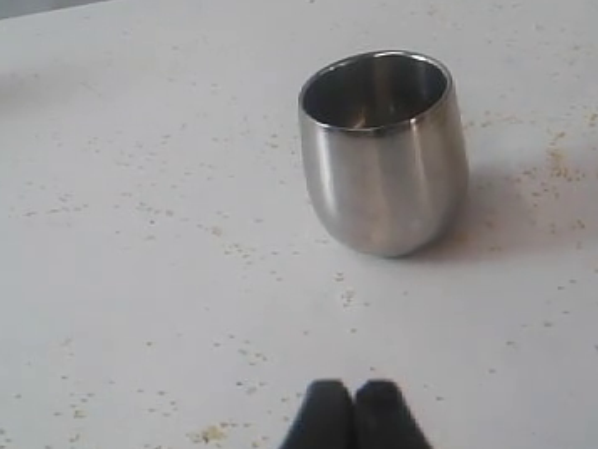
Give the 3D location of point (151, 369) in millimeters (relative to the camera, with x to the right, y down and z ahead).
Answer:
(-61, 60, 345)

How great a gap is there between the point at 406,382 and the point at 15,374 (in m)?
0.167

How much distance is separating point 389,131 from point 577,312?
105mm

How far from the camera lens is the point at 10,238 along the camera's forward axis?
44.3 centimetres

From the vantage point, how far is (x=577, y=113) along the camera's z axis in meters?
0.439

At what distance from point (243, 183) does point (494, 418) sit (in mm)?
203

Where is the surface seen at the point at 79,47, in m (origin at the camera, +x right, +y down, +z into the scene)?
(-0.164, -0.133, 0.630)

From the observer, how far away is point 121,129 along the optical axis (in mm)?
517

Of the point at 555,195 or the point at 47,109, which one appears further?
the point at 47,109

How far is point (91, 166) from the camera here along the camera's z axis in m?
0.489

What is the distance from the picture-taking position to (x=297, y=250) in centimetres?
39.1

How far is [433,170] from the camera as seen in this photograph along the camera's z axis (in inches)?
13.34

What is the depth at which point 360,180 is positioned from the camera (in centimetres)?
33.7

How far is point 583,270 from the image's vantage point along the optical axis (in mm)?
345

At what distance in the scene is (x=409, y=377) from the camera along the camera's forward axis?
1.034 feet

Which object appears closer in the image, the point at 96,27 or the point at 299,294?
the point at 299,294

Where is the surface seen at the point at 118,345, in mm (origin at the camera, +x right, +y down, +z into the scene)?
(-78, 52, 360)

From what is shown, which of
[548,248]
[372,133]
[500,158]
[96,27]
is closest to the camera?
[372,133]

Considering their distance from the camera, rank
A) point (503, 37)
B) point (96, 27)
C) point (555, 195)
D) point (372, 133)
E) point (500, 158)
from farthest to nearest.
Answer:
point (96, 27) > point (503, 37) > point (500, 158) > point (555, 195) > point (372, 133)

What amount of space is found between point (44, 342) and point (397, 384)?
161mm

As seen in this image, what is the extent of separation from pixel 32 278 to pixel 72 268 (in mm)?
19

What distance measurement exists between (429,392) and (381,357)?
2.7cm

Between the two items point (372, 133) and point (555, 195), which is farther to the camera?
point (555, 195)
